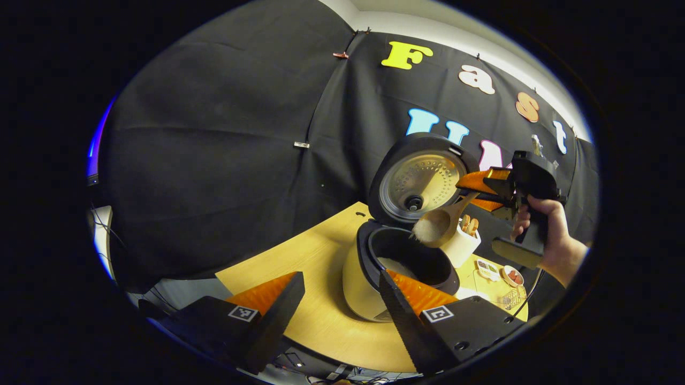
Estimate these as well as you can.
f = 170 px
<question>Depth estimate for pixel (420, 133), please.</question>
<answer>278 millimetres</answer>
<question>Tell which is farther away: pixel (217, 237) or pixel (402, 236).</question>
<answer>pixel (217, 237)</answer>
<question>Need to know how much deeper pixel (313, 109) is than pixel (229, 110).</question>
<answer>389 millimetres</answer>
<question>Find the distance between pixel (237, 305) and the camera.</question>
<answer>68 millimetres</answer>
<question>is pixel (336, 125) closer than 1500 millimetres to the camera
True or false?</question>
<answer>true</answer>
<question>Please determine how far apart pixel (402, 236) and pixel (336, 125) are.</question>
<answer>795 millimetres</answer>
